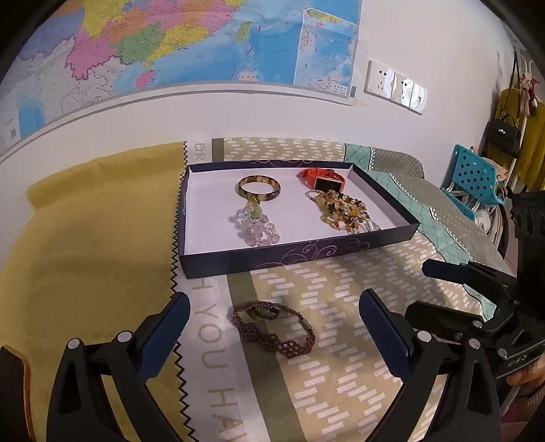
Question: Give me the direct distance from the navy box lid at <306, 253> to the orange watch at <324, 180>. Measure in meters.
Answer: ~0.154 m

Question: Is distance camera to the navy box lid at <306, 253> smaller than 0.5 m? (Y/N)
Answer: Y

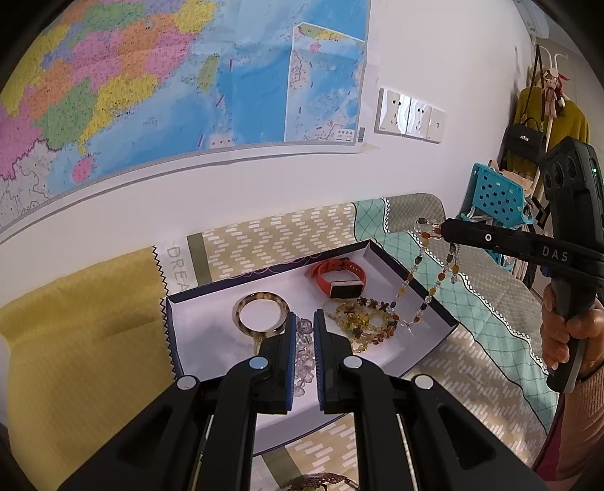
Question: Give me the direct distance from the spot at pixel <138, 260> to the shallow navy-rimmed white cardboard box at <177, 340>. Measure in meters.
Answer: ~0.133 m

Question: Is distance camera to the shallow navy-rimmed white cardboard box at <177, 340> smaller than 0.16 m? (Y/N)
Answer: N

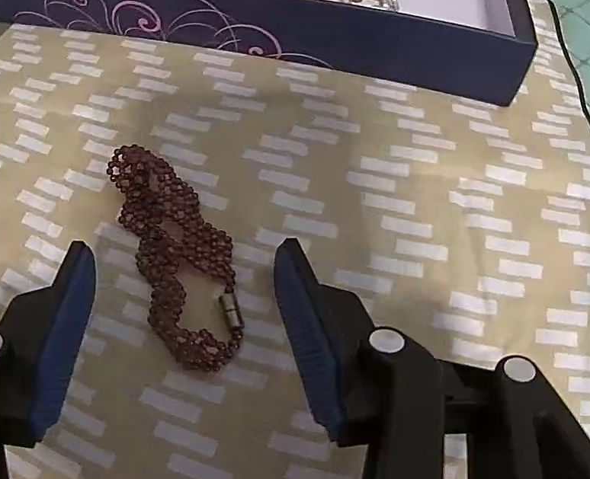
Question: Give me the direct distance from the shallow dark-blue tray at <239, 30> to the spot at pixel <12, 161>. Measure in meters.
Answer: ~0.099 m

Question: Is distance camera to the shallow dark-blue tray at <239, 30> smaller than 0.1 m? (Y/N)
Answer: N

